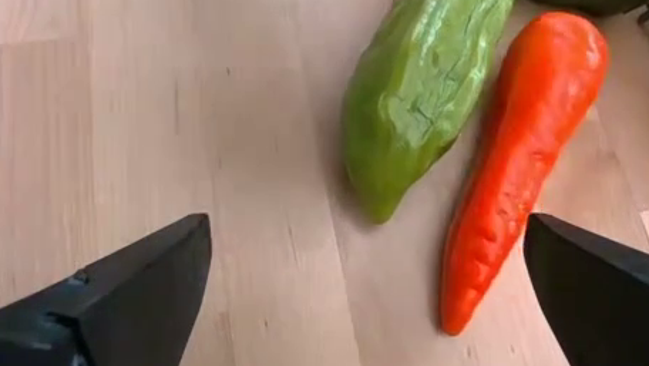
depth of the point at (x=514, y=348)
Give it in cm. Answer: 19.0
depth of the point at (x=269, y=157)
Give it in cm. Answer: 20.1
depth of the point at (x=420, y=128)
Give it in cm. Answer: 16.9
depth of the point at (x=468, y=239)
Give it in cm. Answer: 18.1
